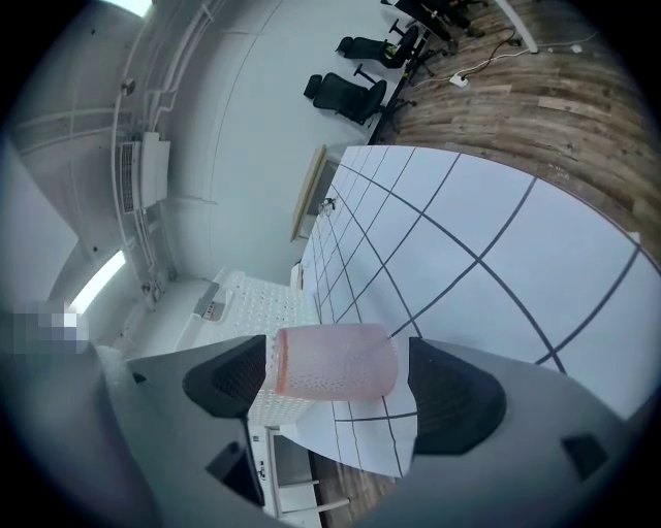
Q1. Depth to the surface at (344, 259), please. Use feet. No need to be exact.
A1. 1 foot

Q2. Is the gap between the camera and the surface at (415, 282) smaller than 0.7 feet?
A. No
B. Yes
A2. B. Yes

Q3. what depth is the surface at (367, 125) at
A. 6 feet
B. 9 feet
C. 4 feet
D. 13 feet
A3. A. 6 feet

Q4. Compare the surface at (364, 241) with the surface at (208, 256): which one is closer to the camera?
A. the surface at (364, 241)
B. the surface at (208, 256)
A4. A. the surface at (364, 241)

Q5. which one closer to camera, the surface at (219, 257) or the surface at (241, 155)?
A. the surface at (241, 155)
B. the surface at (219, 257)
A5. A. the surface at (241, 155)

